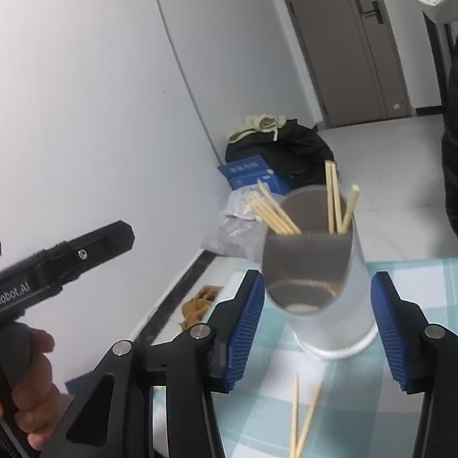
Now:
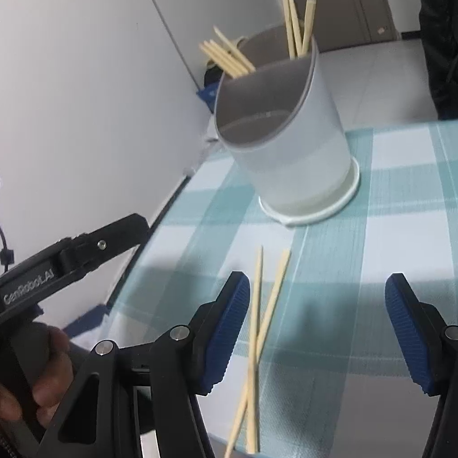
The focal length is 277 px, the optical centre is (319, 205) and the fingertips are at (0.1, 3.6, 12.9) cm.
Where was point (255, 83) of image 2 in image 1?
[299, 248]
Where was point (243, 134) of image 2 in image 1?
[288, 298]
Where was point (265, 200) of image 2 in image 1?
[301, 337]
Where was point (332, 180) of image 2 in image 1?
[359, 329]
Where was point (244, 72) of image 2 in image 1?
[288, 231]
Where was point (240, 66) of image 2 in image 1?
[285, 225]
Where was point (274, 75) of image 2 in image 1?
[316, 247]
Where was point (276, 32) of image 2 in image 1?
[319, 195]
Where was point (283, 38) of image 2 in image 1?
[325, 203]
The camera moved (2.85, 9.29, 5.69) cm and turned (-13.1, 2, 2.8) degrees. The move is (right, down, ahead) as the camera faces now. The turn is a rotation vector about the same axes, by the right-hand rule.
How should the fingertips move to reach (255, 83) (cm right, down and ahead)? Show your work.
Match in image 1: (299, 248)
Lens distortion: too large to triangulate
Depth by eye: about 24.0 cm
Right of the camera: about -6.1 cm
Down from the camera: about -11.6 cm
Offset = (right, down, depth) - fingertips = (-6.1, -11.6, 24.0) - (0.1, 3.6, 12.9) = (-6.2, -15.2, 11.1) cm
Is that point where the fingertips would close? no
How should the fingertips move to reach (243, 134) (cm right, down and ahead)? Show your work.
Match in image 1: (288, 298)
Lens distortion: too large to triangulate
Depth by eye: about 22.9 cm
Right of the camera: about -6.6 cm
Down from the camera: about -6.2 cm
Offset = (right, down, depth) - fingertips = (-6.6, -6.2, 22.9) - (0.1, 3.6, 12.9) = (-6.7, -9.8, 10.0) cm
Is that point where the fingertips would close? no
